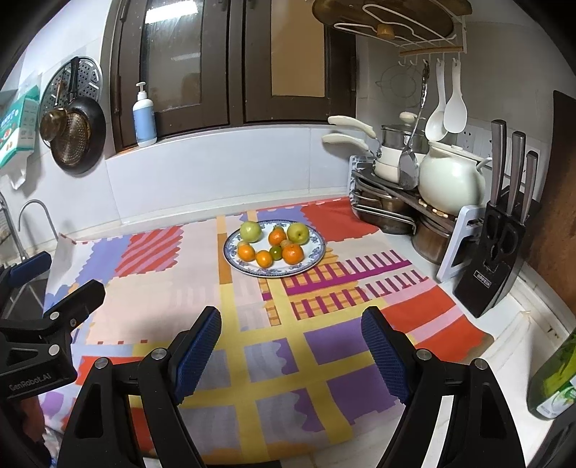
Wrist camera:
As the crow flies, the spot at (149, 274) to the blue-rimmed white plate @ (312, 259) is 13.9 inches.
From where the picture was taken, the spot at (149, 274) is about 16.1 inches away.
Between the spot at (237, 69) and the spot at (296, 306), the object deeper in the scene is the spot at (237, 69).
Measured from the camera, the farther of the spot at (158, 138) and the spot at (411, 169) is the spot at (158, 138).
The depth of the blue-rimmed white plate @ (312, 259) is 17.3 inches.
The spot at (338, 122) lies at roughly 19.6 inches from the camera.
